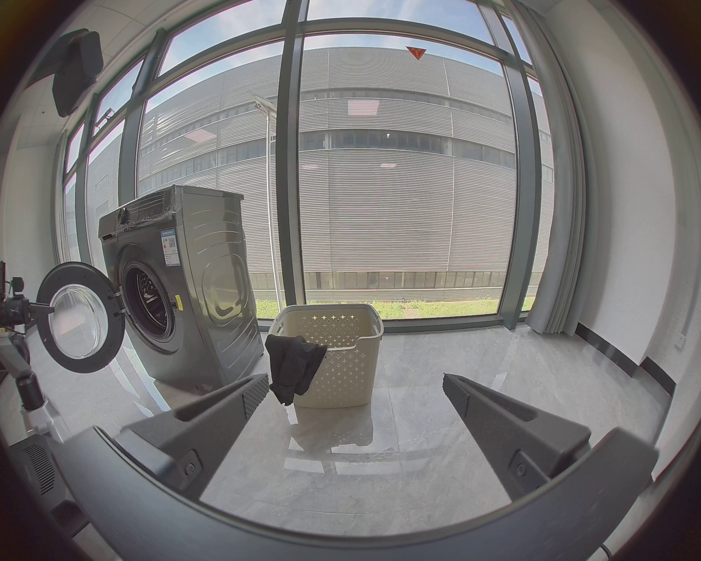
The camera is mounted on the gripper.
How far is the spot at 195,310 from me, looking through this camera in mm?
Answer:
496
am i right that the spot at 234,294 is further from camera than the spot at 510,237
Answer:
no
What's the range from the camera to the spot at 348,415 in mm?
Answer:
637
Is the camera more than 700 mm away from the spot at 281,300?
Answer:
yes
